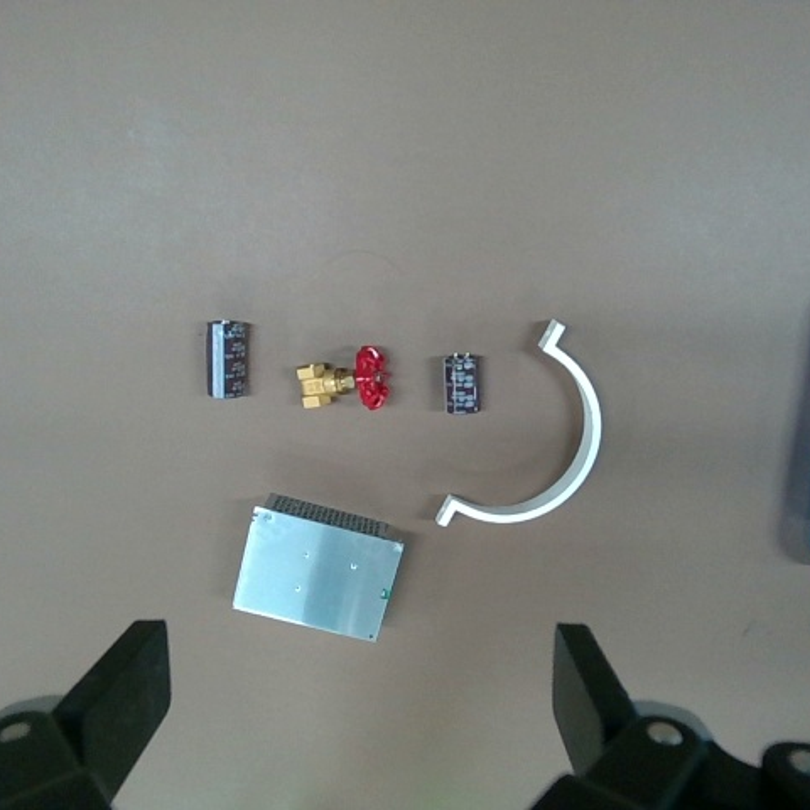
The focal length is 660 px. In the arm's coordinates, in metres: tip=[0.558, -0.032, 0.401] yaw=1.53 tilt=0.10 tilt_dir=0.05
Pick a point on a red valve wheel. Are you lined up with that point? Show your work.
Red valve wheel: pixel (372, 375)
Spot straight below the gripper: (384, 403)
Gap right in the picture ≈ -0.009 m
Gap up in the picture ≈ 0.024 m
Picture right, in the arm's axes = (cos(yaw), sin(yaw)) = (cos(1.53), sin(1.53)) = (0.041, 0.999)
Picture up, in the arm's axes = (-sin(yaw), cos(yaw)) = (-0.999, 0.041)
Move = gap right × picture right + gap up × picture up = -0.009 × (0.041, 0.999) + 0.024 × (-0.999, 0.041) = (-0.024, -0.008) m
New position = tip + move = (0.558, -0.032) + (-0.024, -0.008) = (0.534, -0.040) m
Distance to move = √((-0.024)² + (-0.008)²) = 0.025 m
Lined up (within 0.02 m)? 0.025 ≥ 0.02, so no
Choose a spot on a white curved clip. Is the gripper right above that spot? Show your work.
White curved clip: pixel (567, 485)
Spot straight below the gripper: (384, 403)
Gap right in the picture ≈ 0.155 m
Gap up in the picture ≈ -0.078 m
Picture right, in the arm's axes = (cos(yaw), sin(yaw)) = (cos(1.53), sin(1.53)) = (0.041, 0.999)
Picture up, in the arm's axes = (-sin(yaw), cos(yaw)) = (-0.999, 0.041)
Move = gap right × picture right + gap up × picture up = 0.155 × (0.041, 0.999) + (-0.078) × (-0.999, 0.041) = (0.084, 0.152) m
New position = tip + move = (0.558, -0.032) + (0.084, 0.152) = (0.642, 0.120) m
Distance to move = √(0.084² + 0.152²) = 0.174 m
Lined up (within 0.02 m)? 0.174 ≥ 0.02, so no
